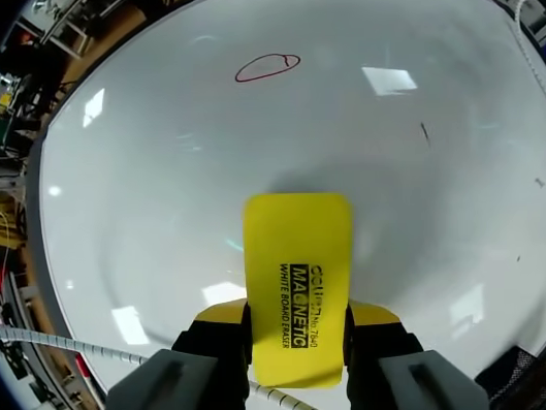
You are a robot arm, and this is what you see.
- Tell me the distance between the camera and the eraser located at [296, 256]. Answer in cm.
- Approx. 8.6 cm.
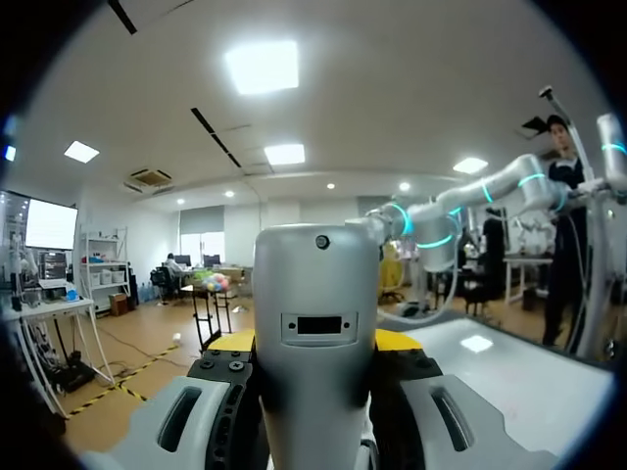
- Tell me the distance between the camera and point [464, 293]. Answer in cm.
- Approx. 190.9 cm.
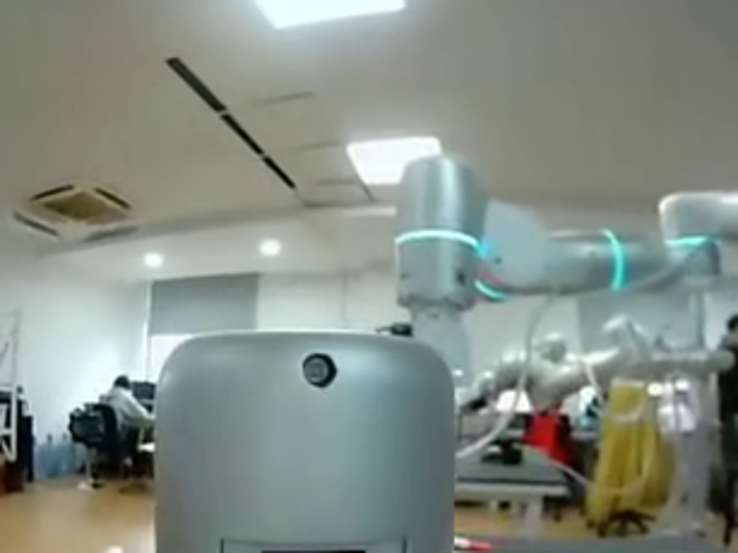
- Tell me the distance between the camera and the probe located at [306, 506]. Answer in cm.
- Approx. 6.5 cm.
